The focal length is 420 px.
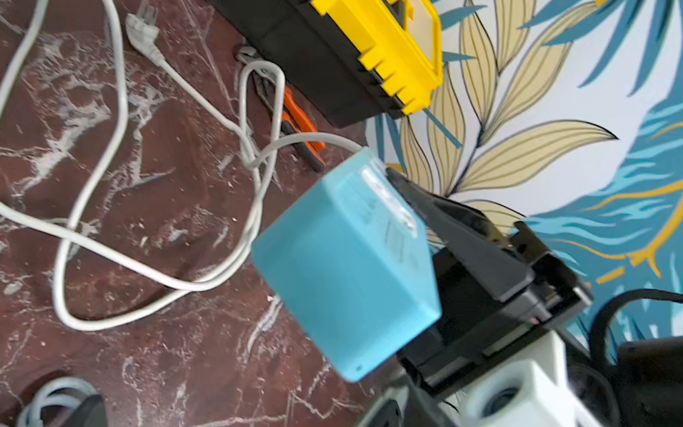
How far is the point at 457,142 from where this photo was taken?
76.1 centimetres

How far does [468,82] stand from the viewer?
0.728m

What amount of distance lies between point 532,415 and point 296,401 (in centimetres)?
40.4

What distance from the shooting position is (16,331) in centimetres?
28.5

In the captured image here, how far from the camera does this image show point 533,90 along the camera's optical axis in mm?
688

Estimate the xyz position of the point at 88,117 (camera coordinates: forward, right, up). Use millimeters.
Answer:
(355, -241, 85)

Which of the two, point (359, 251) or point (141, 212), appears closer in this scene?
point (359, 251)

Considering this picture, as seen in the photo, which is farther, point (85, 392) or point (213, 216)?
point (213, 216)

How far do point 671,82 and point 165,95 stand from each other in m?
0.631

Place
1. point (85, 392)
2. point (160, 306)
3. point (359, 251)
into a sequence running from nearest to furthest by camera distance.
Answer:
point (359, 251) < point (85, 392) < point (160, 306)

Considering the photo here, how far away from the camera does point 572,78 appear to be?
2.173ft

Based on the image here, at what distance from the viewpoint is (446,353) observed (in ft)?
0.793

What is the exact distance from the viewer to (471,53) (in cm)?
71.4

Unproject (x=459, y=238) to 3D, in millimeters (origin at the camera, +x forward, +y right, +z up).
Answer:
(225, 55, -10)

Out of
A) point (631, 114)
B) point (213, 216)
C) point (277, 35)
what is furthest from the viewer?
point (631, 114)

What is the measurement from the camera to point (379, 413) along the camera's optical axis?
0.647m

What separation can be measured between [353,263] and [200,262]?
35.8cm

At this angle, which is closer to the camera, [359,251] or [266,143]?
[359,251]

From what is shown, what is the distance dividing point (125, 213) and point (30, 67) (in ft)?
0.491

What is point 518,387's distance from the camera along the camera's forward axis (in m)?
0.183

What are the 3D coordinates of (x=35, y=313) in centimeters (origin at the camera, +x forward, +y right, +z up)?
(29.8, -24.2, -7.6)

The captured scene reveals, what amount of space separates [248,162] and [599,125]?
1.615 ft

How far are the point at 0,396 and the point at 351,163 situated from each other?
1.027 ft
